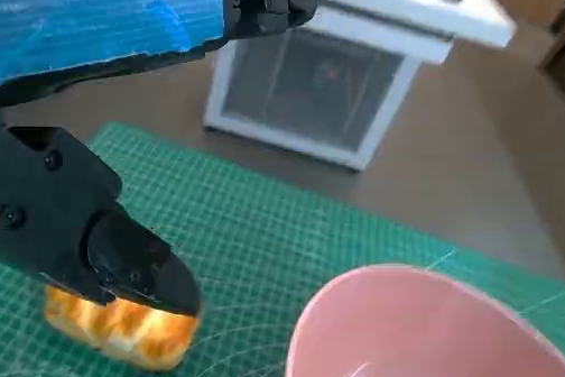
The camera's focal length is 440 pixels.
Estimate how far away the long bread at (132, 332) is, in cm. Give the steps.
True size ≈ 10.2 cm
Endpoints: (45, 311), (189, 347)
Size in the image = √((189 - 45)² + (347 - 311)²) = 148 px
Distance = focal length · true size / size in the image = 440 · 10.2 / 148 = 30.3 cm
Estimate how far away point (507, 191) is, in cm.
181.4
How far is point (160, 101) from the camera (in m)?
1.771
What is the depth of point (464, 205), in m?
1.685
